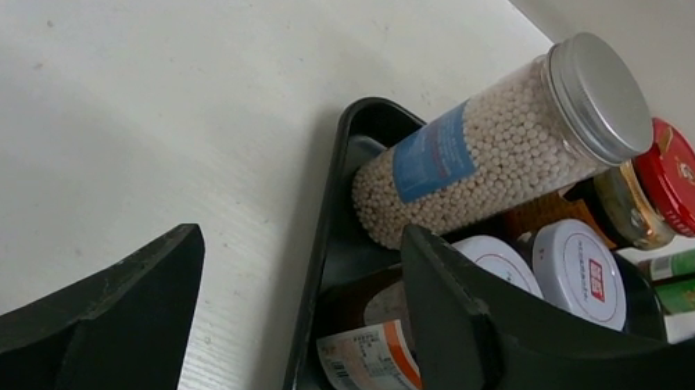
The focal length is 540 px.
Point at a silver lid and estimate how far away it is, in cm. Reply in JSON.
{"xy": [602, 106], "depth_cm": 21.3}
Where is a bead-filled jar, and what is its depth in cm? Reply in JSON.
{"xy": [569, 117], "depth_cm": 21.5}
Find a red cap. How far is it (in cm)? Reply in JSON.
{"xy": [670, 172], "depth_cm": 26.6}
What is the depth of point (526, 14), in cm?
59.7
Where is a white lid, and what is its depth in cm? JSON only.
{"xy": [575, 267], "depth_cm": 26.0}
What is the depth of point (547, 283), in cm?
25.1
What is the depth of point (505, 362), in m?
0.066
